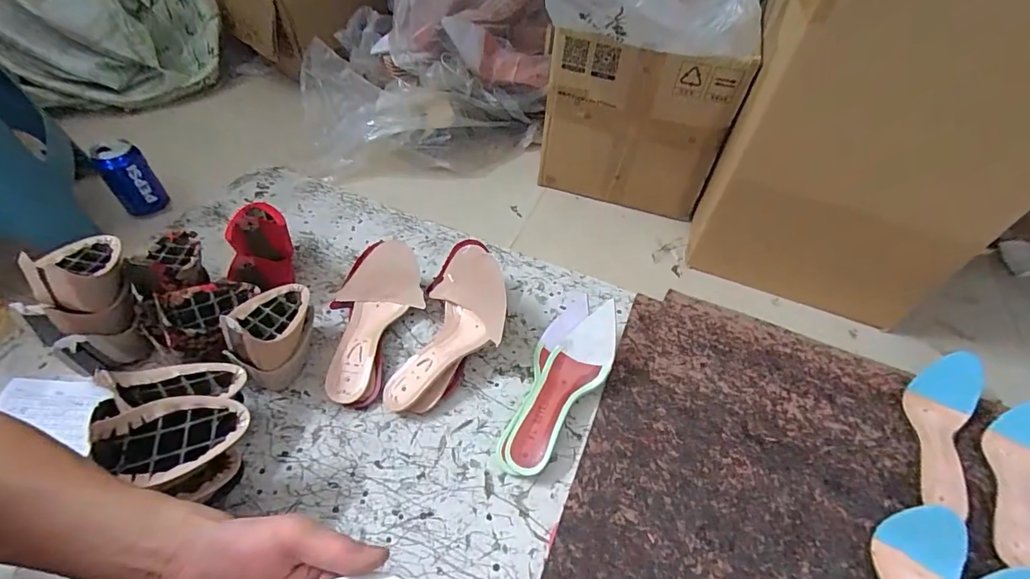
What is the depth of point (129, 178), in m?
0.716
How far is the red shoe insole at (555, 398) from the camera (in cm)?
58.7
